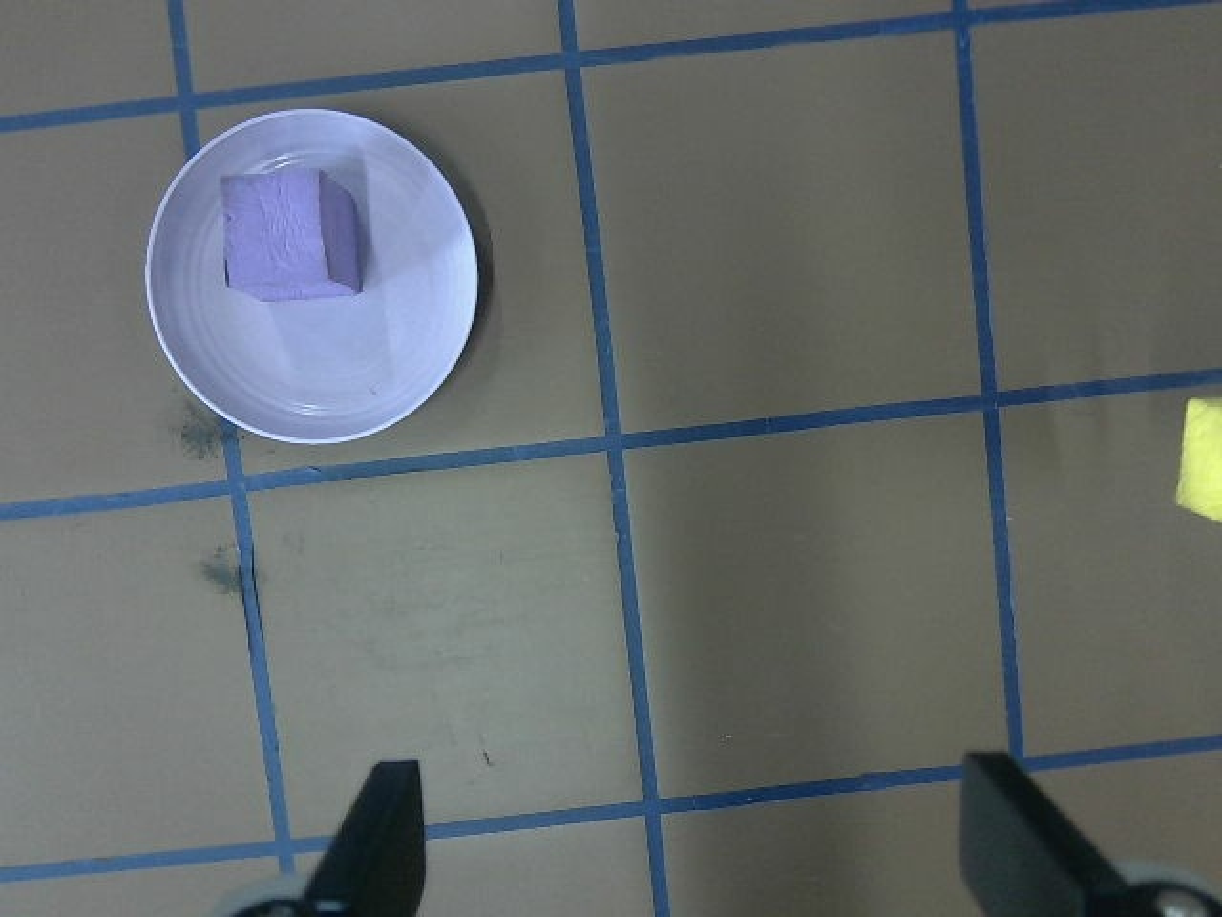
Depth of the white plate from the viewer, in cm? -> 54.9
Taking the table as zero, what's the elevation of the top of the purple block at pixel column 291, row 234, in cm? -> 6.6
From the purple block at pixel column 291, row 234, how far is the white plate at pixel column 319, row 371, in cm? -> 9.5
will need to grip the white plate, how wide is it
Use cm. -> 19.4
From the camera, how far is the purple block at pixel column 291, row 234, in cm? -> 48.5
